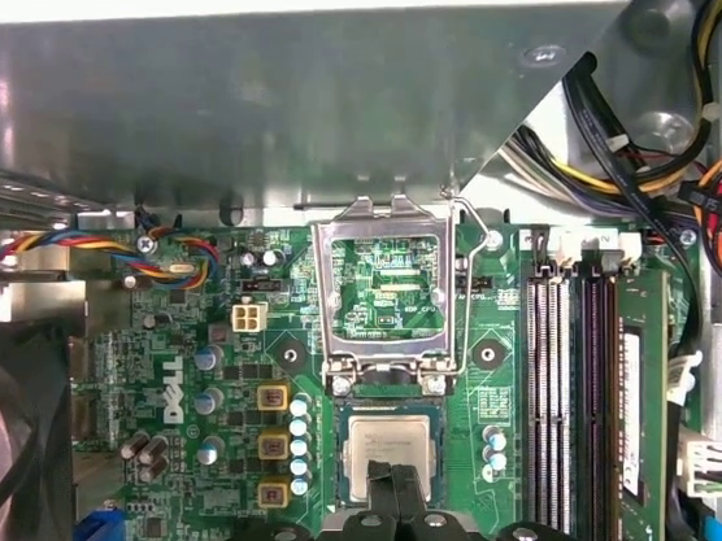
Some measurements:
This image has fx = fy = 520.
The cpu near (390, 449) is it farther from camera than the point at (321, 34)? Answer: yes
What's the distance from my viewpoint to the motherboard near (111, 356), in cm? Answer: 20.1cm
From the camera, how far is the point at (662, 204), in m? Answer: 0.183m
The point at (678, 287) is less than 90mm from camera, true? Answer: no
